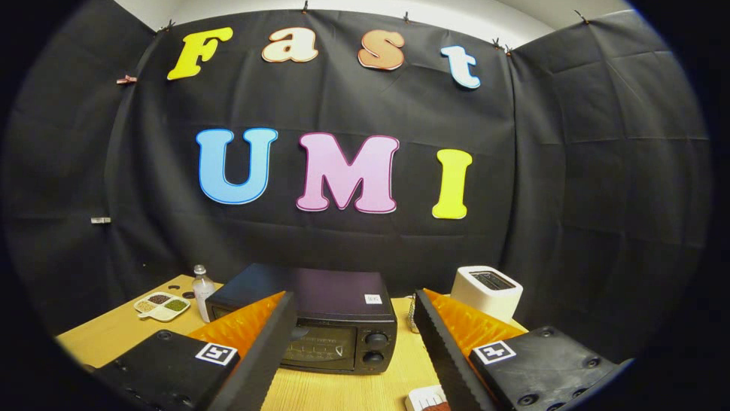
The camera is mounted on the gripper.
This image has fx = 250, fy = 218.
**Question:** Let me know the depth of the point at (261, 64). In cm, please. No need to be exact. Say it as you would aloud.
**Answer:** seventy-nine centimetres

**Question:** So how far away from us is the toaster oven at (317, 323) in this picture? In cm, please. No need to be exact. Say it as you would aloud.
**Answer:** thirty-three centimetres

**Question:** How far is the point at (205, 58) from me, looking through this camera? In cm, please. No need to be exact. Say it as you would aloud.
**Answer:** seventy-two centimetres

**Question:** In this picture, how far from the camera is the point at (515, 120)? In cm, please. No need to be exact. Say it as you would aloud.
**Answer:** ninety-eight centimetres

